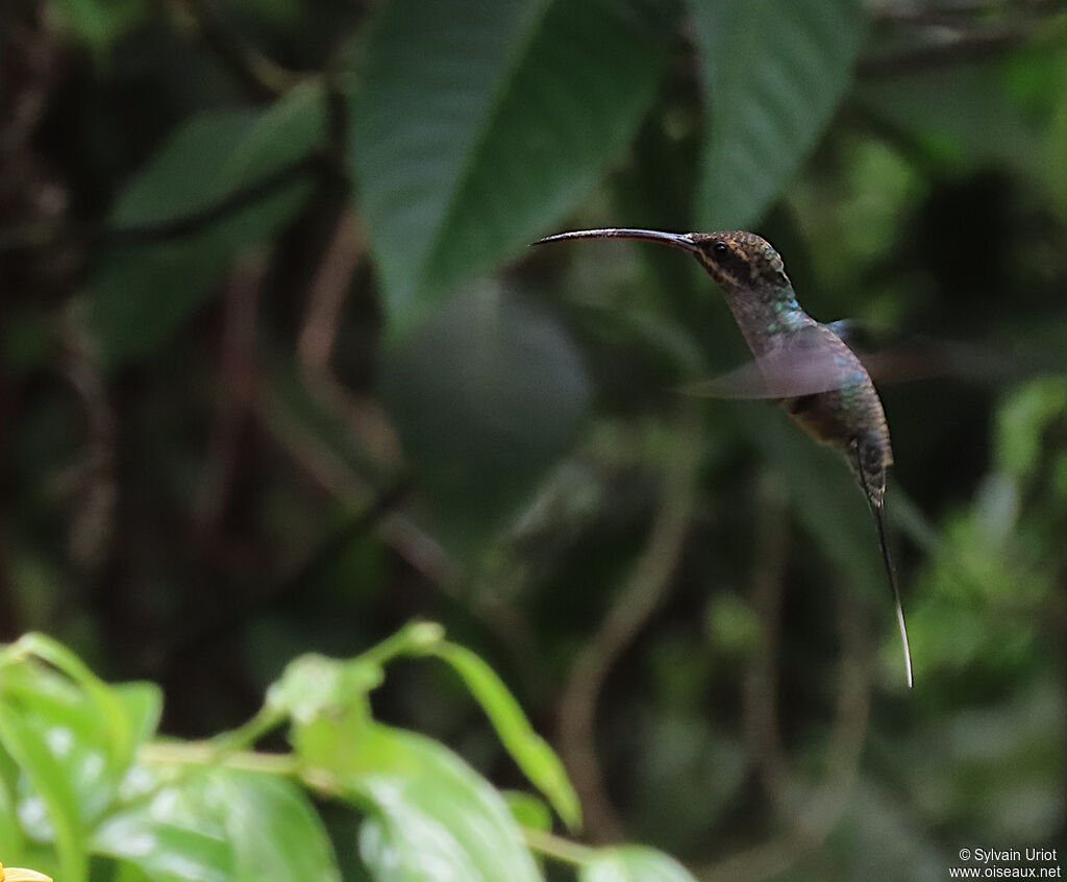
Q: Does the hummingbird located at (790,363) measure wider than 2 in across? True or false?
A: False.
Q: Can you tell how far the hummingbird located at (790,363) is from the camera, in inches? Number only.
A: 18.4
